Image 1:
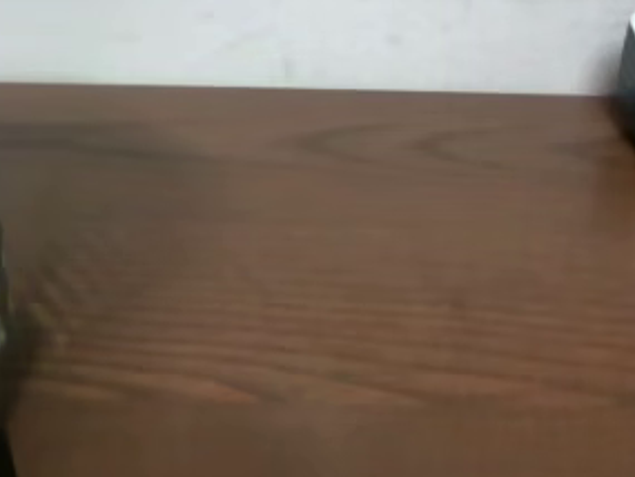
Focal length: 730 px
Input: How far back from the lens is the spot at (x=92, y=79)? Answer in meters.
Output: 0.623
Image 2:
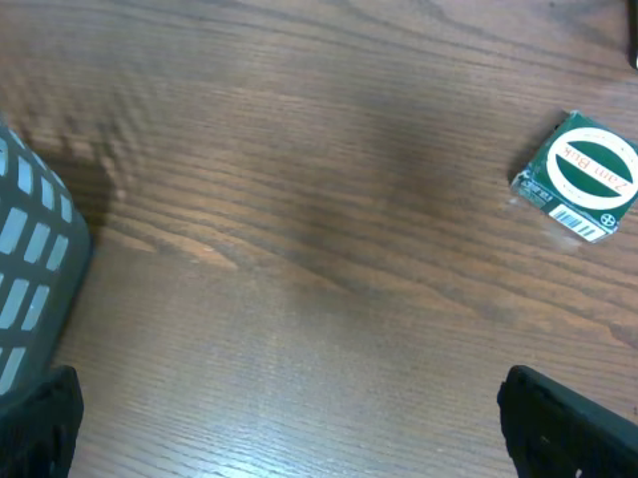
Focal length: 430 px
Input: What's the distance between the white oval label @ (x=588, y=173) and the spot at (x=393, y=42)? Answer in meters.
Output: 0.175
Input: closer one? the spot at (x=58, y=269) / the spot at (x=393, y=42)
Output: spot at (x=58, y=269)
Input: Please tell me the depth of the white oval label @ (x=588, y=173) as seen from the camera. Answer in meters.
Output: 0.288
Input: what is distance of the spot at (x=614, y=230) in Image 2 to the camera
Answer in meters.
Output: 0.276
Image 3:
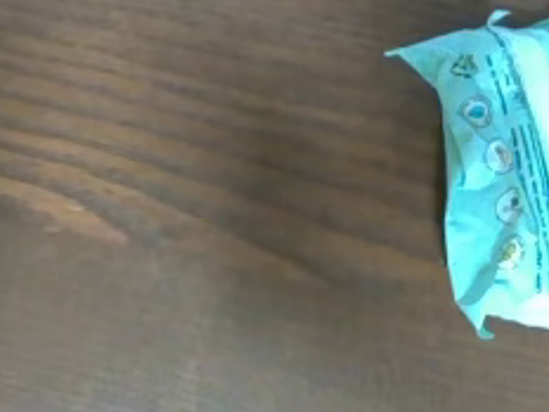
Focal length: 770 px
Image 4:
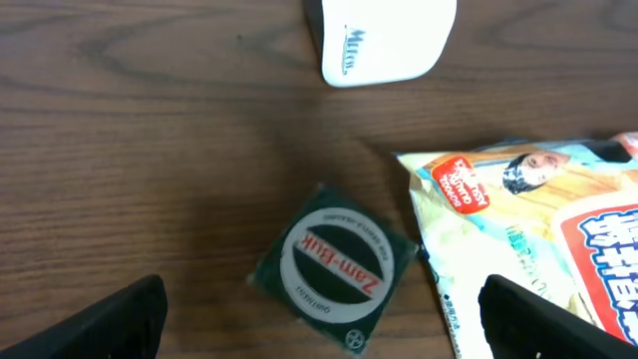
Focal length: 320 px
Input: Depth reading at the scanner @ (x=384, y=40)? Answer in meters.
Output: 0.204
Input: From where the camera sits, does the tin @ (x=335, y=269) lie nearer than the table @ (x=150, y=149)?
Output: Yes.
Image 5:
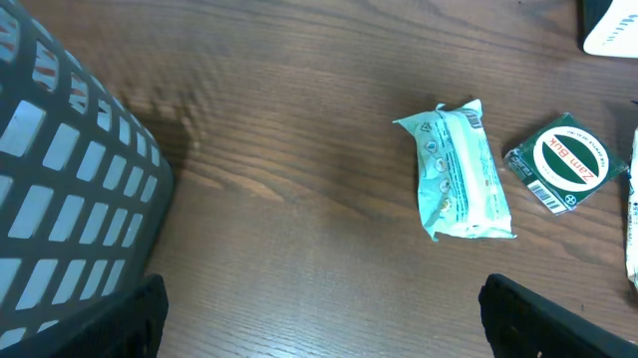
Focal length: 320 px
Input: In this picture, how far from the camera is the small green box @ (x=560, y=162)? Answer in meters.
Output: 0.260
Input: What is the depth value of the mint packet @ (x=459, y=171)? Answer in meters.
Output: 0.256
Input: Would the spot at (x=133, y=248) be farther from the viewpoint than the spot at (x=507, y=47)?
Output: No.
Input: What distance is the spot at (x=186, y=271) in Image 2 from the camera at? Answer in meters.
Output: 0.298
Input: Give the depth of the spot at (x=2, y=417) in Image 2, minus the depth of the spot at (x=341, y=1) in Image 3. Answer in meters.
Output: -0.252
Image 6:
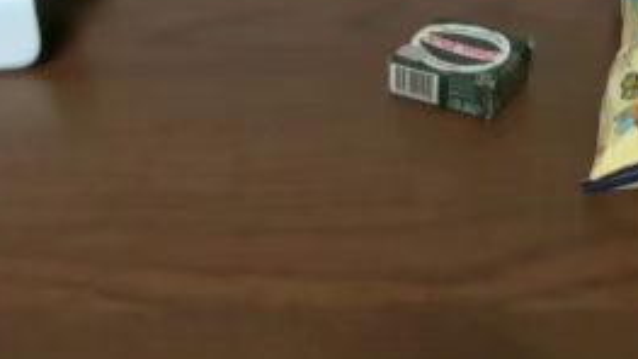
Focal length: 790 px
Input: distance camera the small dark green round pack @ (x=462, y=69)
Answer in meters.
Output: 0.432
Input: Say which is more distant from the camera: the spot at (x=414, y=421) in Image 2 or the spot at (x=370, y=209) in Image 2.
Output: spot at (x=370, y=209) in Image 2
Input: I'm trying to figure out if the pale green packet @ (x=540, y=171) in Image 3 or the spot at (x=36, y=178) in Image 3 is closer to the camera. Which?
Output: pale green packet @ (x=540, y=171) in Image 3
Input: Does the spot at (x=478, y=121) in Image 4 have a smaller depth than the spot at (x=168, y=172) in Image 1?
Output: Yes.
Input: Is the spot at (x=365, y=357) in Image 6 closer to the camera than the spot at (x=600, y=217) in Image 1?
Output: Yes.
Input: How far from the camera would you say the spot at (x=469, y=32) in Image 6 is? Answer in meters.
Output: 0.458
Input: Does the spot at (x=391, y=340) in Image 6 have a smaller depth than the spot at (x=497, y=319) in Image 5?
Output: No.
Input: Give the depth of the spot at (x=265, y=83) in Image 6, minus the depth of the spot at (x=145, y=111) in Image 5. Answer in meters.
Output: 0.133
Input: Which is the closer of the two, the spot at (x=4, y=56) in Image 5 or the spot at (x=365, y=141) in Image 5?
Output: spot at (x=4, y=56) in Image 5
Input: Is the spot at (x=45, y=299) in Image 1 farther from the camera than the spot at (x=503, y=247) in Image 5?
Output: Yes.
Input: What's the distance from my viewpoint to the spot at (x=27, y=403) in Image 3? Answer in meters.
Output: 0.281
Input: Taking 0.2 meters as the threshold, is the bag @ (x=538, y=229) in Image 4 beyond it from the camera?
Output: No.
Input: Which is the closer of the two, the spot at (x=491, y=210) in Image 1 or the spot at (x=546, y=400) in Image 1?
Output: spot at (x=546, y=400) in Image 1
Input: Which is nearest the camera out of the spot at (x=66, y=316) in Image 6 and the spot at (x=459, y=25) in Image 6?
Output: spot at (x=66, y=316) in Image 6
